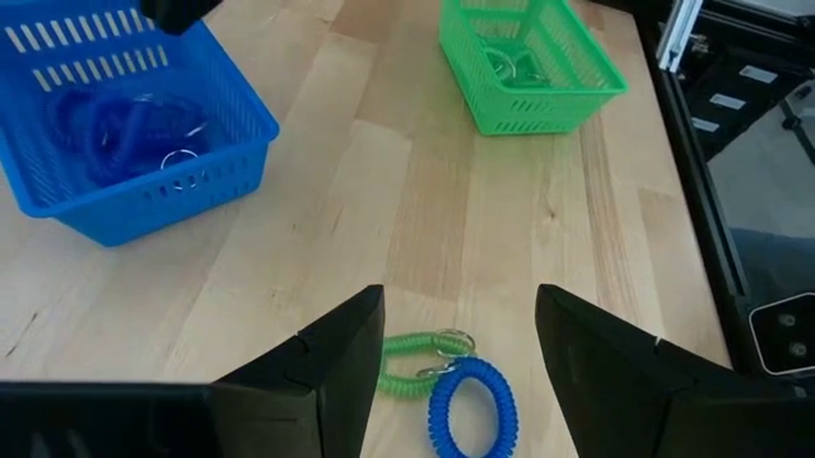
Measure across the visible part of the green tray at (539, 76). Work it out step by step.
Real size ~ 13.4 cm
Opposite edges: (451, 67), (614, 67)
Apparent size = 614 - 451 = 163 px
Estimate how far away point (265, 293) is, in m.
0.24
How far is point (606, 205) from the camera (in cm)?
33.1
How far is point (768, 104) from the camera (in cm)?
58.0
